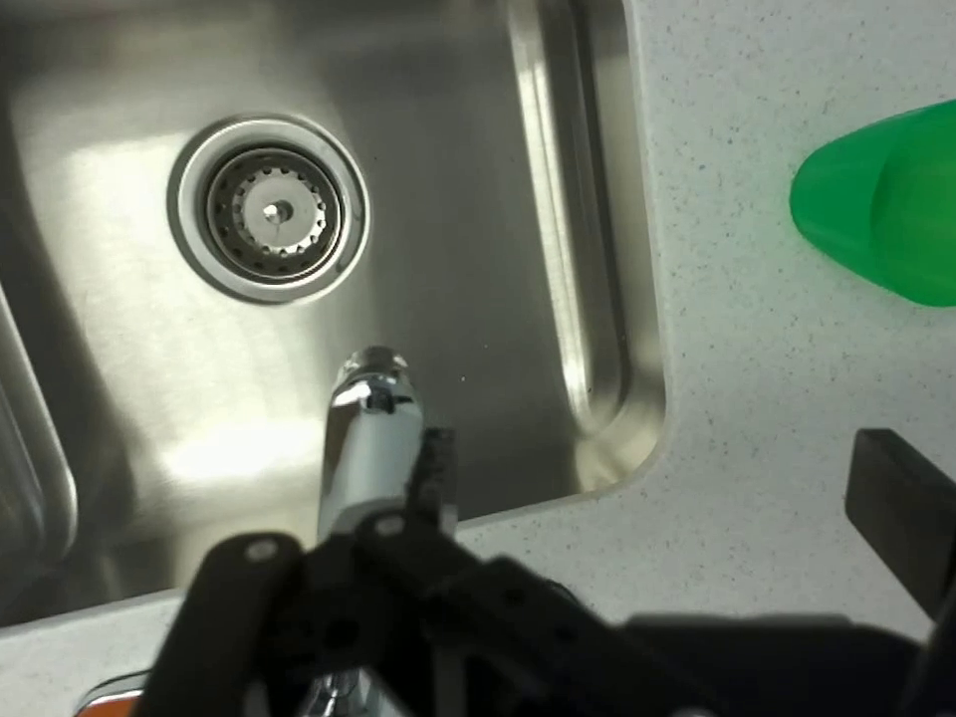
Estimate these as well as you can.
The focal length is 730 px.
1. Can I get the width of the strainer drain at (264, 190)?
~11.6 cm.
